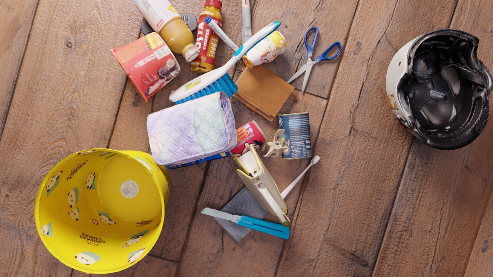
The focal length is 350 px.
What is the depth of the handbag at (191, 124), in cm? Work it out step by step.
Edge pixels: (149, 142), (234, 118)
Actual size: about 19.9 cm
Apparent size = sqrt((234 - 149)^2 + (142 - 118)^2) = 88 px
Depth = focal length * actual size / apparent size = 350 * 19.9 / 88 = 79.1 cm
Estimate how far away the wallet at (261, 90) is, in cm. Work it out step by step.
Edge pixels: (239, 76), (283, 104)
Actual size: about 13.1 cm
Apparent size = sqrt((283 - 239)^2 + (104 - 76)^2) = 52 px
Depth = focal length * actual size / apparent size = 350 * 13.1 / 52 = 88.2 cm
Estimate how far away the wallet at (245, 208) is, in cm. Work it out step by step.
Edge pixels: (225, 230), (256, 199)
Actual size: about 11.2 cm
Apparent size = sqrt((256 - 225)^2 + (230 - 199)^2) = 44 px
Depth = focal length * actual size / apparent size = 350 * 11.2 / 44 = 89.1 cm
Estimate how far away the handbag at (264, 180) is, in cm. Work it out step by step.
Edge pixels: (243, 154), (286, 226)
Actual size: about 19.1 cm
Apparent size = sqrt((286 - 243)^2 + (226 - 154)^2) = 84 px
Depth = focal length * actual size / apparent size = 350 * 19.1 / 84 = 79.6 cm
